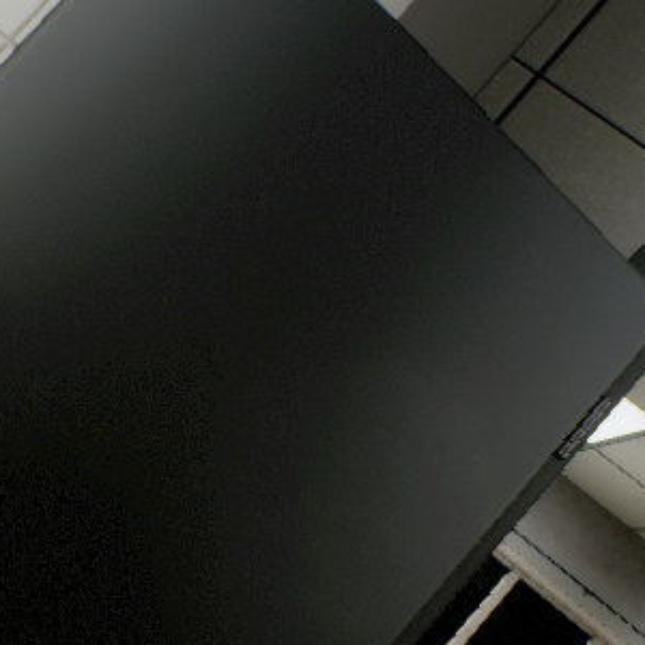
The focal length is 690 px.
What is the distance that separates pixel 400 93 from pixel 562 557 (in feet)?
19.7

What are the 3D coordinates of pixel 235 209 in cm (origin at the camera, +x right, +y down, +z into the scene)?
(-20, -23, 151)

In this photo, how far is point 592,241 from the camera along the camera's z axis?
1.75 metres

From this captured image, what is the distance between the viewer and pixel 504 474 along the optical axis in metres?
1.63

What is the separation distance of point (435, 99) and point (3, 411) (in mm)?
1151

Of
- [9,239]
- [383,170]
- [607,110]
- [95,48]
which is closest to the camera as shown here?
[9,239]

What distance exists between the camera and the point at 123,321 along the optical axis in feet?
4.62

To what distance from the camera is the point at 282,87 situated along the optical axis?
1.57m

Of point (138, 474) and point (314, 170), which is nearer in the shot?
point (138, 474)

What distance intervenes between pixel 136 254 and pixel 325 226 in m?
0.41

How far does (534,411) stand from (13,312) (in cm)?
117

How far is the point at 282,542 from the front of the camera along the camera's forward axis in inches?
57.4

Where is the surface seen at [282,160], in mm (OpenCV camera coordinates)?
(-99, -336, 1551)

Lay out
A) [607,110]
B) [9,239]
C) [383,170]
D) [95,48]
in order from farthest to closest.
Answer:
[607,110] → [383,170] → [95,48] → [9,239]

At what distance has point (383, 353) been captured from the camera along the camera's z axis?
1575mm

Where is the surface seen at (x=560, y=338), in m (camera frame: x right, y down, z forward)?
(0.52, 0.05, 1.71)

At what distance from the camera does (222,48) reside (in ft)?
5.04

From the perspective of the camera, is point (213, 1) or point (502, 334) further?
point (502, 334)

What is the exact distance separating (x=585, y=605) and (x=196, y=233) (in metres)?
6.34

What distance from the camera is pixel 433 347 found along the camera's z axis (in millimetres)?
1610

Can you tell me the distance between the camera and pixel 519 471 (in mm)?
1642

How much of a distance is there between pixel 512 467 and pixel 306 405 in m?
0.50

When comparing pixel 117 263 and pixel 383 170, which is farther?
pixel 383 170
